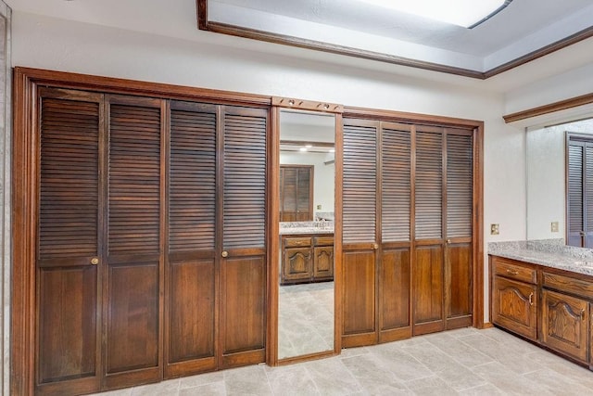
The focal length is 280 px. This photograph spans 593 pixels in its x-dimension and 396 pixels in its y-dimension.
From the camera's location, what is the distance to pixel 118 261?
203cm

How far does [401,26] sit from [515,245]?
8.65 feet

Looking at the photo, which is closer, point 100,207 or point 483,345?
point 100,207

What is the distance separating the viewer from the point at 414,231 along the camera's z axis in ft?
9.22

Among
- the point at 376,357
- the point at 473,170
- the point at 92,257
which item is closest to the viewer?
the point at 92,257

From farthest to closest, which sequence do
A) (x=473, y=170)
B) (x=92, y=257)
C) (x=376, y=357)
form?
(x=473, y=170) > (x=376, y=357) > (x=92, y=257)

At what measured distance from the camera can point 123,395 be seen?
1.97 metres

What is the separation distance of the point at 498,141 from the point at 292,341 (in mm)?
2987

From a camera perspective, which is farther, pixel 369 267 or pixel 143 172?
pixel 369 267

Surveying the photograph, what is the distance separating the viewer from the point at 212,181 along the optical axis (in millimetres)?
2232

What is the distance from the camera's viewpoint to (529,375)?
2217mm

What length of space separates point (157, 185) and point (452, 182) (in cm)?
281

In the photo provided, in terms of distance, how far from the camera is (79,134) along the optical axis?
1.96 metres

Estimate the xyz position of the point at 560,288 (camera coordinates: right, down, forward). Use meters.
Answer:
(2.29, 0.79, 2.46)

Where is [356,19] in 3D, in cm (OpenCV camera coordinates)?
(45, -136, 216)

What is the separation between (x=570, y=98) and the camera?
256 centimetres

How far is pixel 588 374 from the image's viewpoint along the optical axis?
2.22 meters

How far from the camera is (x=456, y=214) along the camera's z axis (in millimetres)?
3000

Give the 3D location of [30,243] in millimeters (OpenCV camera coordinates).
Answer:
(-1729, 295, 1840)

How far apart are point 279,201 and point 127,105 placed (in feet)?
4.34

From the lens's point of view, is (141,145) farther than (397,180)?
No

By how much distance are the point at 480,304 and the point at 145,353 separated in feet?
10.6

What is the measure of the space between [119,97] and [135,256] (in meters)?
1.15
